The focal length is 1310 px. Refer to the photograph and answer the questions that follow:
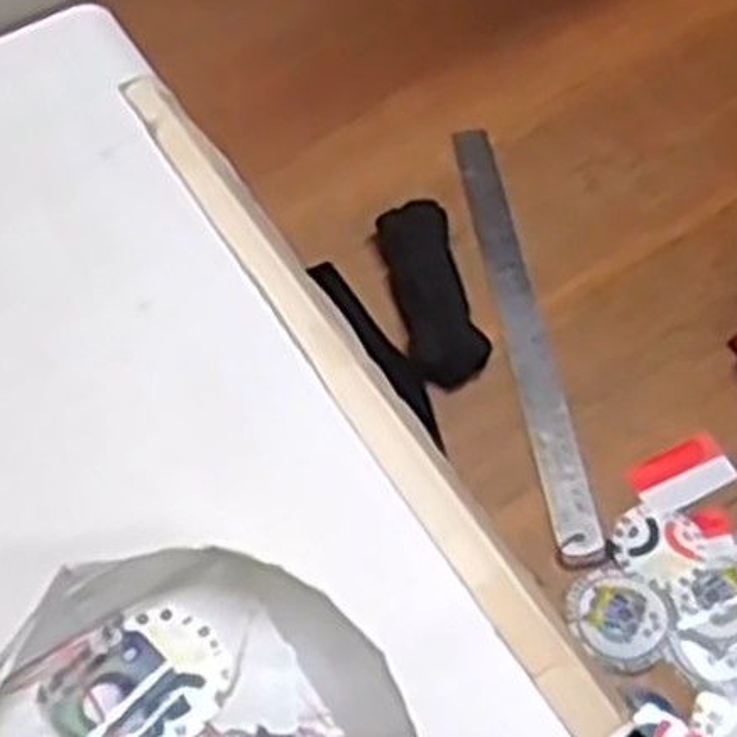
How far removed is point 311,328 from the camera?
2.200 feet

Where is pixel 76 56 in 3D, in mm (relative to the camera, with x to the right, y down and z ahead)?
(-164, -176, 740)

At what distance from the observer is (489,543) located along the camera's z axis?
0.624 m

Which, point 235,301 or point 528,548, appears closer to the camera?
point 235,301

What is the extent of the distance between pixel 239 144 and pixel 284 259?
0.958 ft

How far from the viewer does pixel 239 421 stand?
63.4cm

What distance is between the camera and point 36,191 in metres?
0.693

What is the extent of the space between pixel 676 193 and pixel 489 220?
14.7 cm

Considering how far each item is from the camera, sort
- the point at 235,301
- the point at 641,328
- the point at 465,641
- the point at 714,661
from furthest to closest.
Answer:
1. the point at 641,328
2. the point at 714,661
3. the point at 235,301
4. the point at 465,641

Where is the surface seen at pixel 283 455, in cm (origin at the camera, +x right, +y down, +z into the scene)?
(-4.0, 4.1, 62.7)

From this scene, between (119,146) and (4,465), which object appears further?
(119,146)

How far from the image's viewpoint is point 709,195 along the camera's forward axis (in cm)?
93.7

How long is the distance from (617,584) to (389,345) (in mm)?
208

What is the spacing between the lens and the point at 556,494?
819mm

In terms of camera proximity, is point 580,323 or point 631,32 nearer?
point 580,323

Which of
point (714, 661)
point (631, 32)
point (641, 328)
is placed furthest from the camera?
point (631, 32)

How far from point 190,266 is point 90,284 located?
0.165 ft

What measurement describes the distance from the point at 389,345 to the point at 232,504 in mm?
263

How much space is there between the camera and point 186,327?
656mm

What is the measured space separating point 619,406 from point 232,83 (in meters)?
0.378

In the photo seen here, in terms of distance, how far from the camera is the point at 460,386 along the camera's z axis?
0.841 meters

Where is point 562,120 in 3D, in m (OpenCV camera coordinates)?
(0.145, -0.186, 0.974)

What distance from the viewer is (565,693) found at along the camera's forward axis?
597 millimetres
